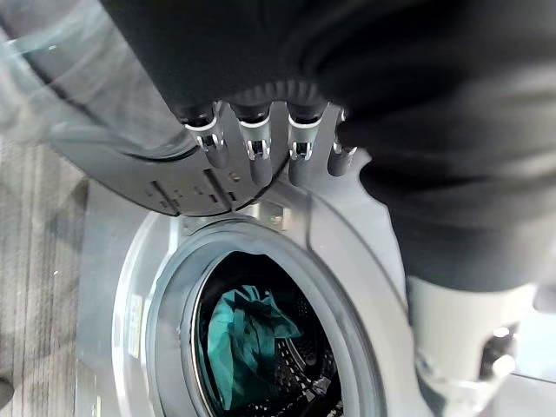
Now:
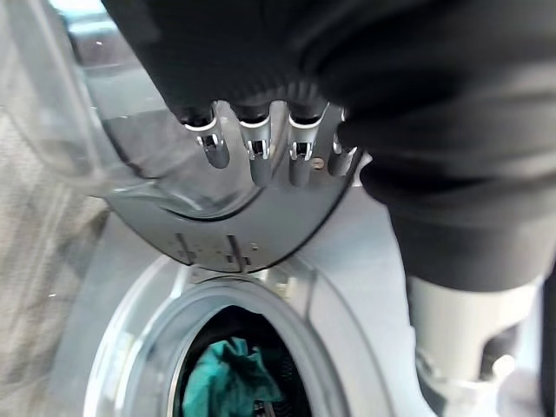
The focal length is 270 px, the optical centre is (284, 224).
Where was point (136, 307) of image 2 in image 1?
[138, 269]
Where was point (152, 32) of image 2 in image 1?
on the gripper
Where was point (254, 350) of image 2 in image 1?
[266, 294]
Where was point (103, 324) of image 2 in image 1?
[110, 290]
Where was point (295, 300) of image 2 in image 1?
[294, 231]
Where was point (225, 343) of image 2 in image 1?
[236, 292]
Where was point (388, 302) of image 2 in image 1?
hidden
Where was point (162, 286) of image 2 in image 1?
[158, 244]
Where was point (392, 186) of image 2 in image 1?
on the gripper
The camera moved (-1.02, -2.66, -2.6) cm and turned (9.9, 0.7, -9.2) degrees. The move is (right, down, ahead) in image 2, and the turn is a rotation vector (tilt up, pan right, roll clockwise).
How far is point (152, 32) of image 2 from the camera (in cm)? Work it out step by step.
Same point in image 1: it moves with the camera, so can't triangulate
Depth by eye ≈ 6.7 cm
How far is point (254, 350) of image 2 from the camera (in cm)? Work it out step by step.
Same point in image 1: (266, 294)
Lens distortion: small
Without the rotation = (266, 294) rotated by (-9.9, -0.7, 9.2) degrees = (246, 342)
Parallax in x = 246 − 254 = -8 px, too small to triangulate
Depth by eye ≈ 48.8 cm
